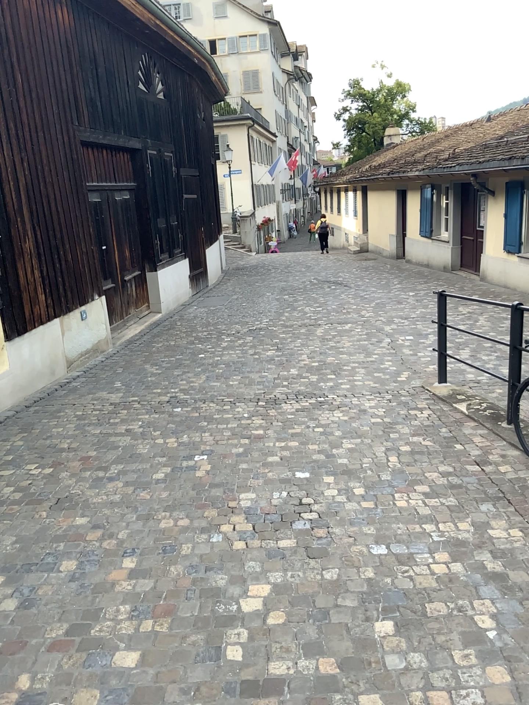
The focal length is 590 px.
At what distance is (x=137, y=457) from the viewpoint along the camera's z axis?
175 inches

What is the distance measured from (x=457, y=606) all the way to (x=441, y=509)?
2.97 feet

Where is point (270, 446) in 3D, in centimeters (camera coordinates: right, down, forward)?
(5, 78, 453)

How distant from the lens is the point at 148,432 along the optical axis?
4.99m

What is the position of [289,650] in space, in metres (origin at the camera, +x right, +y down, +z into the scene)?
(0.10, 1.20, 2.31)

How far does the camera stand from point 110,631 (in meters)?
2.48

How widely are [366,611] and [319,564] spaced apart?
1.38 ft

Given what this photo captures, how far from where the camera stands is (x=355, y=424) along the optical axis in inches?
193

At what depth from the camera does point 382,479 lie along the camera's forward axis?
3.84 metres

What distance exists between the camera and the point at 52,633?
2479mm

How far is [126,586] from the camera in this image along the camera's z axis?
2.81m

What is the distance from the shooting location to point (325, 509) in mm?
3475

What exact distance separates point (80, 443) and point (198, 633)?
2715 millimetres

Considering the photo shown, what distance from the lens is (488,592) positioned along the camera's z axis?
260 cm

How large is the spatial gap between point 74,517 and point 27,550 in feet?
1.27

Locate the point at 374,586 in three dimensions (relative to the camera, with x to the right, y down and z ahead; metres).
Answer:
(0.51, 1.11, 2.69)

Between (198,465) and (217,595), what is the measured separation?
62.4 inches
